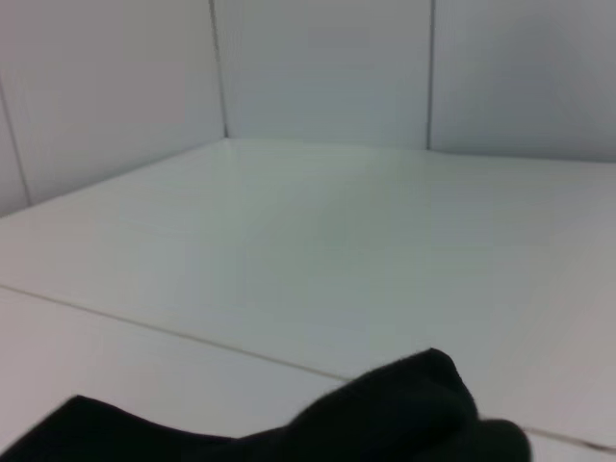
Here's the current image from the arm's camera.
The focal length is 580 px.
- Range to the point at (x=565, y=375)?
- 37.3 cm
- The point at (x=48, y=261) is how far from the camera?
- 61.4 cm
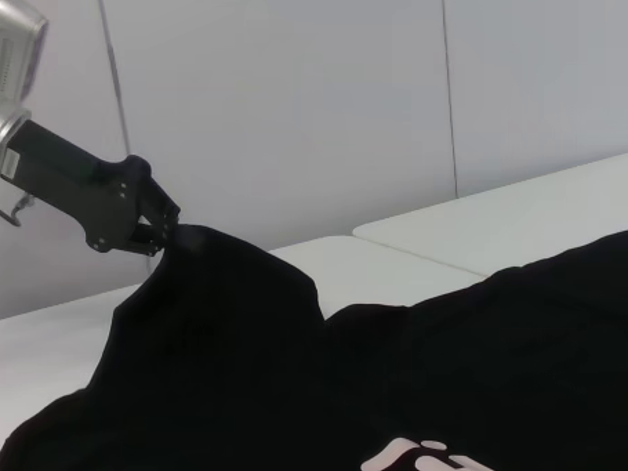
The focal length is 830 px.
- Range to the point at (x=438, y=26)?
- 98.2 cm
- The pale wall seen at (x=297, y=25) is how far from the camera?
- 90.8 cm
